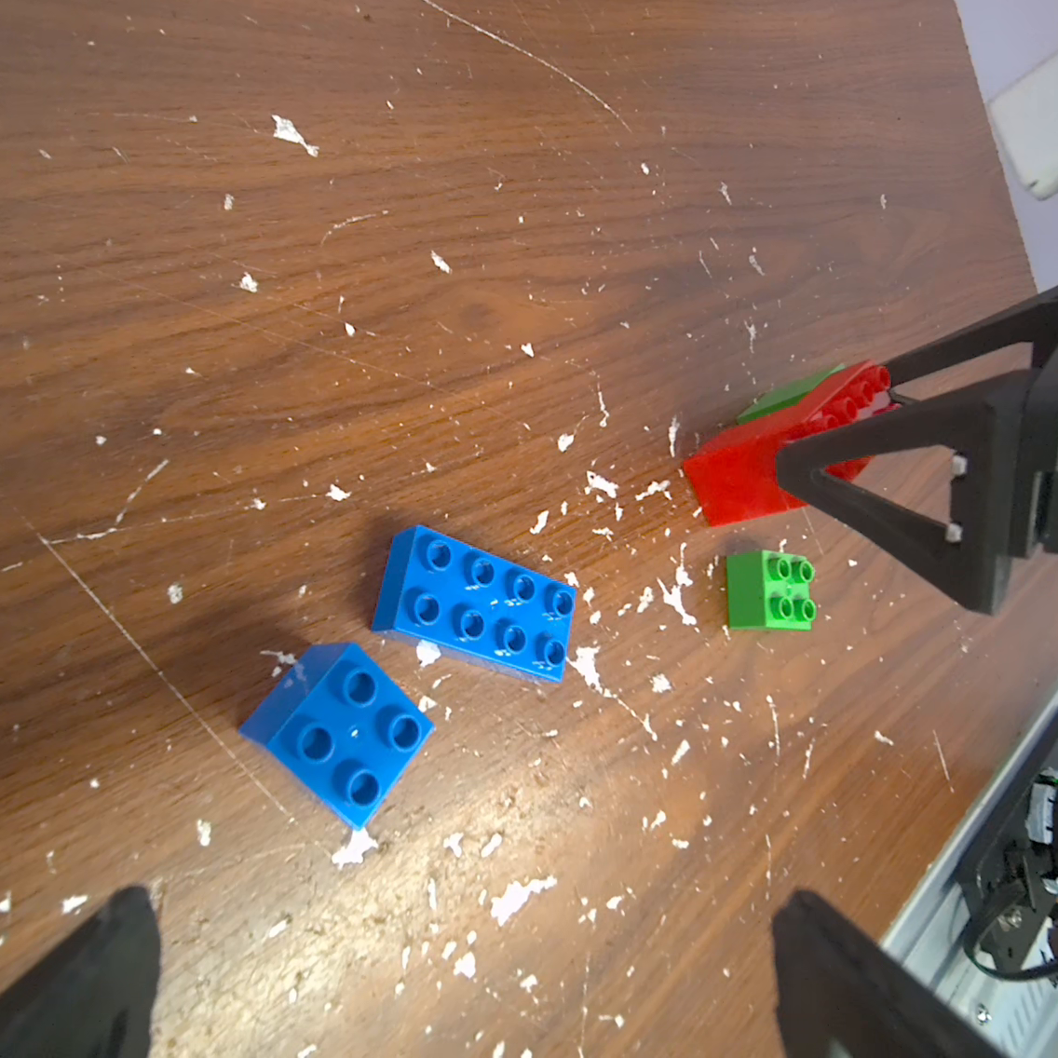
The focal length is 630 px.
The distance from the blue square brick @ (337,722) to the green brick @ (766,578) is 20.5cm.
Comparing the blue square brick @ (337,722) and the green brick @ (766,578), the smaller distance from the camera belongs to the blue square brick.
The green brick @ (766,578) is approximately 3.7cm in width.
